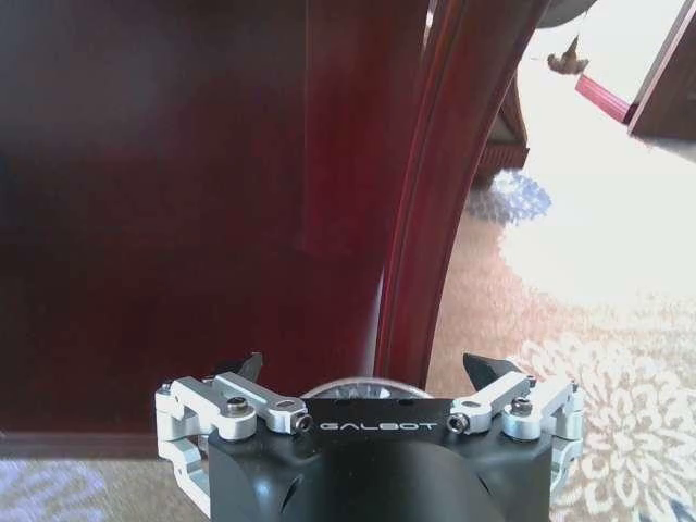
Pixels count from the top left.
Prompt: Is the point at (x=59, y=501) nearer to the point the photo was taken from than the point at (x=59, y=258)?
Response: yes

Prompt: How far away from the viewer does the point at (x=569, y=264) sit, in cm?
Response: 108.9 cm

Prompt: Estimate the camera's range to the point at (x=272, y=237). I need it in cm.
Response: 90.3 cm

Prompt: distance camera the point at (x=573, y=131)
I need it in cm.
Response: 177.6 cm

